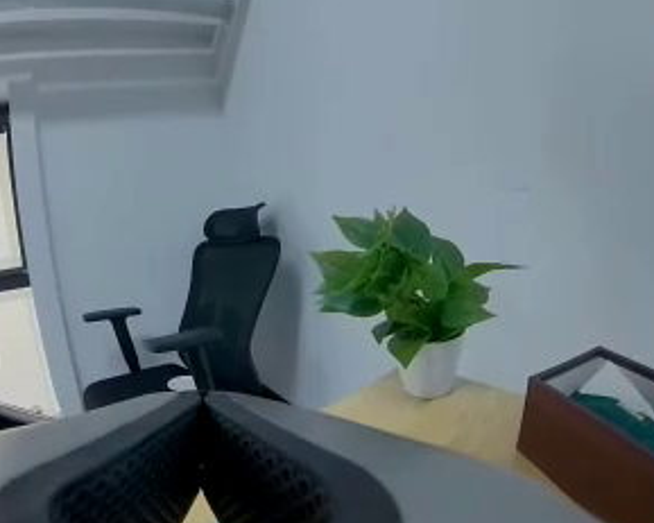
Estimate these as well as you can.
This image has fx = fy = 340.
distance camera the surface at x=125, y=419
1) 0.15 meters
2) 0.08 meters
2
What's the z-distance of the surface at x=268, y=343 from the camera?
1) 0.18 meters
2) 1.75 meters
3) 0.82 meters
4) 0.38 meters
2
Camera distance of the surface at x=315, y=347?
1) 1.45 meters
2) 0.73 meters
1
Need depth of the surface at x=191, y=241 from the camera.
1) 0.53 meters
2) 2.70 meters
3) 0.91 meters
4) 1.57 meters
4
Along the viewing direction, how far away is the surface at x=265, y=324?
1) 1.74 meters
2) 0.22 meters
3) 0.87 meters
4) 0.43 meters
1
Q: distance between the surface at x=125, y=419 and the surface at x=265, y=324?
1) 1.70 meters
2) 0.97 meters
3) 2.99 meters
1
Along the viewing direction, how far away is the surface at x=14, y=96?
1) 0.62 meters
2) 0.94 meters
2
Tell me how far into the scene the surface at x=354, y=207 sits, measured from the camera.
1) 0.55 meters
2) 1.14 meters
2
